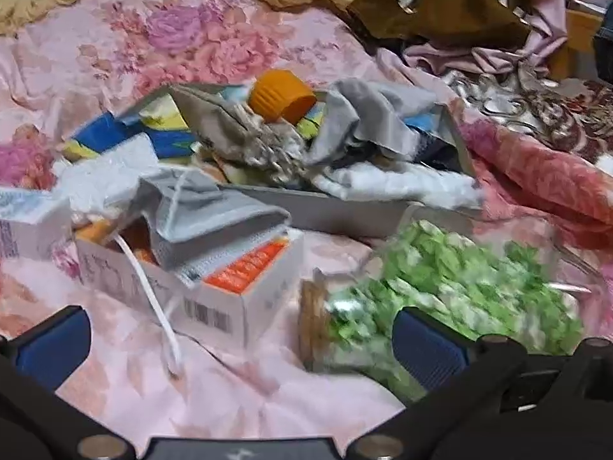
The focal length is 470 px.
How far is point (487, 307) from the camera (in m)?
0.210
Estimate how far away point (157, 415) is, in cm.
21.3
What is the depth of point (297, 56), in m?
0.740
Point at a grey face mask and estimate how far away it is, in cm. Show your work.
Position in the image: (202, 227)
Opposite edges: (133, 199), (246, 252)
Size in the image = √((246 - 133)² + (252 - 199)²) = 125 px
Physical size ≈ 7.2 cm
Depth = focal length × physical size / size in the image = 470 × 7.2 / 125 = 27.1 cm
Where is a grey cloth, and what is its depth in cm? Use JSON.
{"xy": [361, 111], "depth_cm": 33.9}
